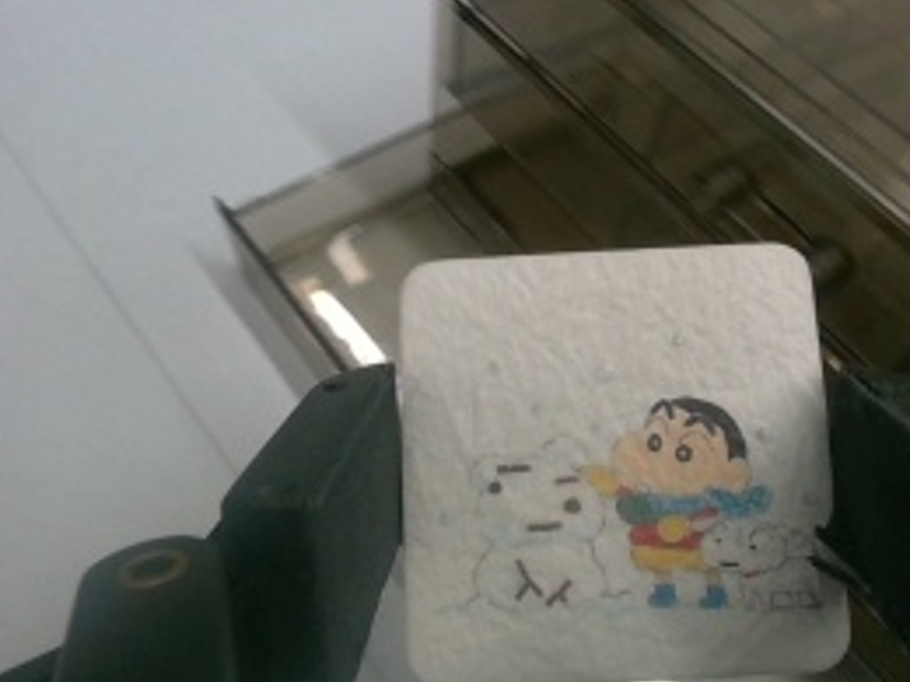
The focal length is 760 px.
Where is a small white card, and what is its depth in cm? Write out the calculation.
Location: (614, 407)
Edges: (609, 252), (630, 678)
Size in pixels = sqrt((630 - 609)^2 + (678 - 252)^2) = 427 px
Physical size ≈ 4.9 cm
Distance = focal length * physical size / size in pixels = 760 * 4.9 / 427 = 8.7 cm
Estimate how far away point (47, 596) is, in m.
0.174
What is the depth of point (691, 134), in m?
0.159
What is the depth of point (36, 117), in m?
0.249
